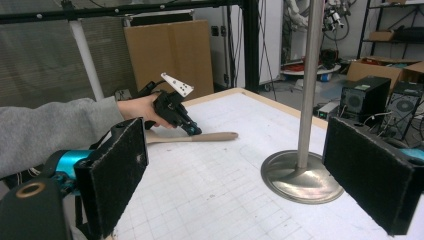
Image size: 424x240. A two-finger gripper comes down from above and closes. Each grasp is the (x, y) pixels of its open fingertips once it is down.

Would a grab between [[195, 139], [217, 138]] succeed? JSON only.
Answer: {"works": false, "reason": "too_narrow"}

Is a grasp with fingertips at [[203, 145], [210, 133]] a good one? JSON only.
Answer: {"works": true}

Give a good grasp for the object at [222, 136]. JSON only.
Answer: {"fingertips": [[184, 123], [207, 129]]}

